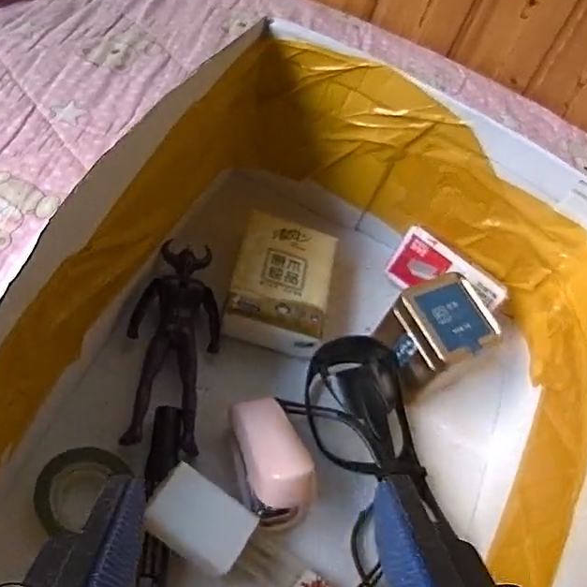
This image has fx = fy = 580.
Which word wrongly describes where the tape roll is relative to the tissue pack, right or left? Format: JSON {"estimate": "right"}
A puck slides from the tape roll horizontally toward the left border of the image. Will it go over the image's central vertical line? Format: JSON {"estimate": "no"}
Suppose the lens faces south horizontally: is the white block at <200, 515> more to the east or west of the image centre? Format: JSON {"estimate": "east"}
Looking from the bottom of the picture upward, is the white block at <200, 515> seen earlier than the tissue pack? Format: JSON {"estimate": "yes"}
